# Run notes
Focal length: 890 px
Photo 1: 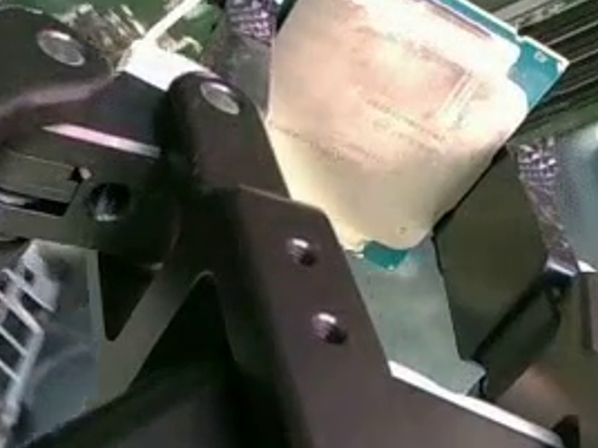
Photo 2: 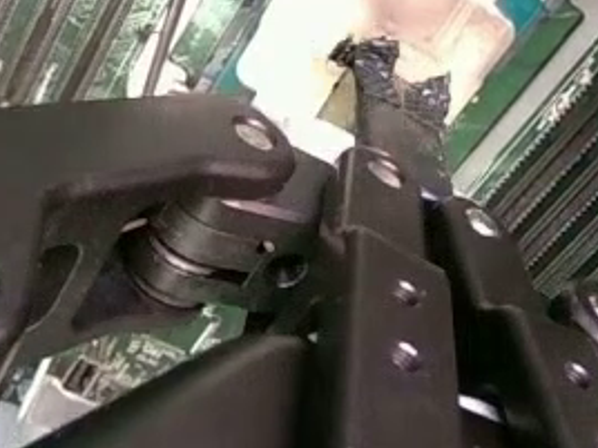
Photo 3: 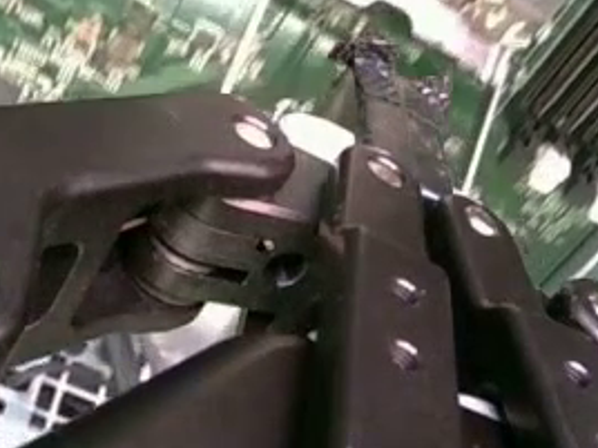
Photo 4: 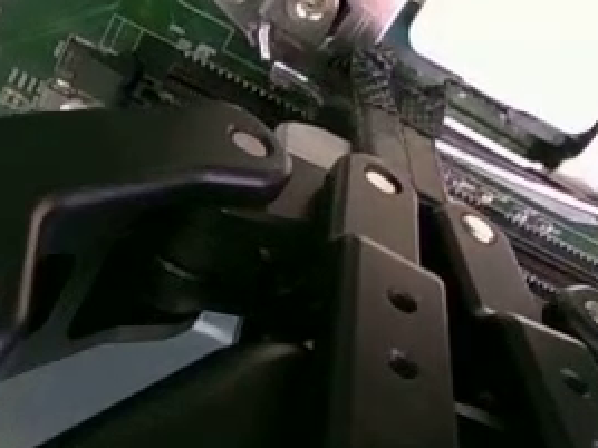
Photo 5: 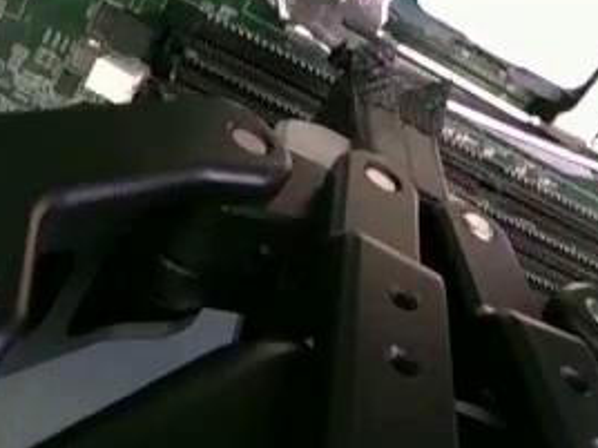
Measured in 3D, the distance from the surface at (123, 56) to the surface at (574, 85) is 84 millimetres.
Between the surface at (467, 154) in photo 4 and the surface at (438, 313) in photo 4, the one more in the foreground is the surface at (438, 313) in photo 4.
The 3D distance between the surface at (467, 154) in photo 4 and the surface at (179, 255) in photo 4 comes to 74 millimetres.
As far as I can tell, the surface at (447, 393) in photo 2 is 82 millimetres from the camera.
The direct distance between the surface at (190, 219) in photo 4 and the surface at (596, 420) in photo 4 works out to 50 millimetres.
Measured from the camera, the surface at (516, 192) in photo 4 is 170 millimetres away.
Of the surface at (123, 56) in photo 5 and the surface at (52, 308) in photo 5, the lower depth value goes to the surface at (52, 308) in photo 5.
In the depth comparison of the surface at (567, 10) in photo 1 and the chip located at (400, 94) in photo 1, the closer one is the chip located at (400, 94) in photo 1.
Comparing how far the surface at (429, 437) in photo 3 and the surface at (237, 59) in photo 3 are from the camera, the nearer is the surface at (429, 437) in photo 3.
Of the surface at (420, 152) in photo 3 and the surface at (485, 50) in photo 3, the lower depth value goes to the surface at (420, 152) in photo 3.
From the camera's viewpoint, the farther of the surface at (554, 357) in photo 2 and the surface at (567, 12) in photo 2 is the surface at (567, 12) in photo 2.
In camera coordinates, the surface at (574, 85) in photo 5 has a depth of 167 millimetres.
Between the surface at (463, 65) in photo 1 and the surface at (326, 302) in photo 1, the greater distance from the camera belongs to the surface at (463, 65) in photo 1.
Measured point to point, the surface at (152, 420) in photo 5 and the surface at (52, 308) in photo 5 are 27 millimetres apart.
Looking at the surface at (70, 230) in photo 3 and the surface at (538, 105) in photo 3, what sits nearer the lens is the surface at (70, 230) in photo 3.
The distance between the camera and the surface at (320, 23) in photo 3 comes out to 218 millimetres.
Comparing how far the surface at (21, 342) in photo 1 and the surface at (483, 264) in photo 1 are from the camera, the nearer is the surface at (483, 264) in photo 1.
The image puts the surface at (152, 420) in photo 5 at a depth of 74 millimetres.
